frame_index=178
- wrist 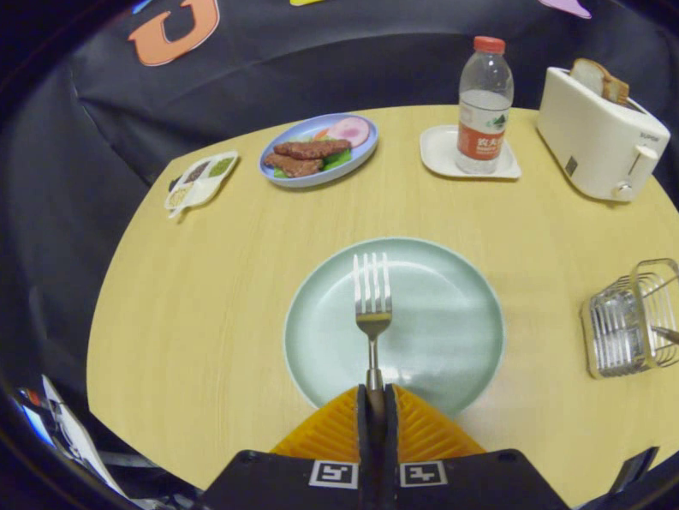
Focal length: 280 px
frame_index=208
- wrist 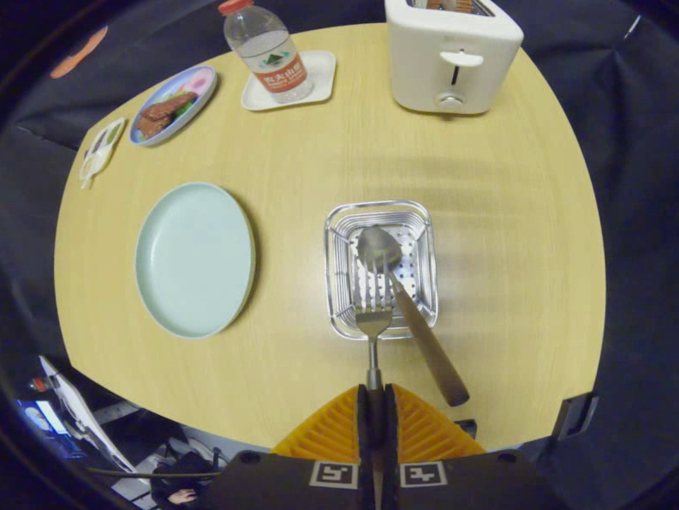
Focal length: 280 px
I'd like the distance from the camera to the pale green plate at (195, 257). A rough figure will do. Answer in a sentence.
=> The camera is 13 inches from the pale green plate at (195, 257).
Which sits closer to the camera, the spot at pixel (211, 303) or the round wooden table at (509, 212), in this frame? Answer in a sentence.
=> The round wooden table at (509, 212) is closer to the camera.
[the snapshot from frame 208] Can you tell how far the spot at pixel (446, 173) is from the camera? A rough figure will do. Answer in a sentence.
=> It's 11 inches away.
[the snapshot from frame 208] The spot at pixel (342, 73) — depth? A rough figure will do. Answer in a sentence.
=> The depth is 13 inches.
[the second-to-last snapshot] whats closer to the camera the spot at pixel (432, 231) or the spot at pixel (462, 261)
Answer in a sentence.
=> It's the spot at pixel (462, 261).
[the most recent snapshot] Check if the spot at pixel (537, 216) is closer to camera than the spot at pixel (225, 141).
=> yes
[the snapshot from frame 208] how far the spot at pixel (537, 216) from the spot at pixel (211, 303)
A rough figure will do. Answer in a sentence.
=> My estimate is 16 inches.
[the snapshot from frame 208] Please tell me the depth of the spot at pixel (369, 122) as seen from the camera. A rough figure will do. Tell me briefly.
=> Close to 12 inches.
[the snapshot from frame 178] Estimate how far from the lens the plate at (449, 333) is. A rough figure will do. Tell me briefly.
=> Maybe 9 inches.
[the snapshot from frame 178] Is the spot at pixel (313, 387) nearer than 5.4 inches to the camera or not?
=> no
